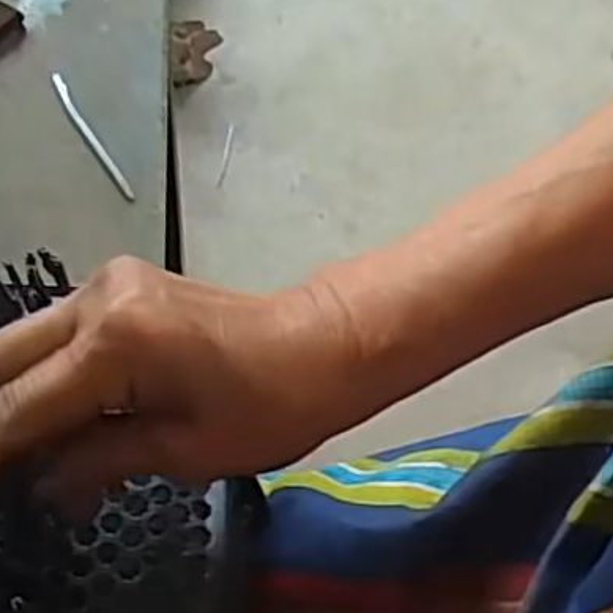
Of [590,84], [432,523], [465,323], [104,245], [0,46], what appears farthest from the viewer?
[590,84]

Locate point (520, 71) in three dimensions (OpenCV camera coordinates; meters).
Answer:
(0.271, -0.299, 1.309)

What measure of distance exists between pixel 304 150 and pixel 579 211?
0.932 m

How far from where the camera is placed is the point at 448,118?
1.265 metres

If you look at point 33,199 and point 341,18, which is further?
point 341,18

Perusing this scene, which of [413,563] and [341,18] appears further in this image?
[341,18]

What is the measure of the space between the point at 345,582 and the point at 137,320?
19.9 centimetres

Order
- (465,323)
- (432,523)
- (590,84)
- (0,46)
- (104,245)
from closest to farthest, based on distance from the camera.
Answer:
(465,323) < (432,523) < (104,245) < (0,46) < (590,84)

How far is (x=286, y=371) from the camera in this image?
30.8 cm

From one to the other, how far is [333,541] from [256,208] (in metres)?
0.782

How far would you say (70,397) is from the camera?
0.955 feet

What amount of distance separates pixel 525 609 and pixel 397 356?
150 millimetres

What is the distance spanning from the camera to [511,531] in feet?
1.403

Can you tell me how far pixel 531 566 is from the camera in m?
0.424

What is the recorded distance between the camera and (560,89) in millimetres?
1298

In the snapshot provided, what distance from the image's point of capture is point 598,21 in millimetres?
1371

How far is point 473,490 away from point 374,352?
137 millimetres

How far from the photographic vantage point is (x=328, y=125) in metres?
1.258

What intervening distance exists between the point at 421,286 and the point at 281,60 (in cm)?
104.4

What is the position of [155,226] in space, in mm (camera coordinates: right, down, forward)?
(-84, -44, 551)

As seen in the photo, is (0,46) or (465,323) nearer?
(465,323)

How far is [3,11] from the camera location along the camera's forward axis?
0.621m

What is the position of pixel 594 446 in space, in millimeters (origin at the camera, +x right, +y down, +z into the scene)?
(124, 61, 441)
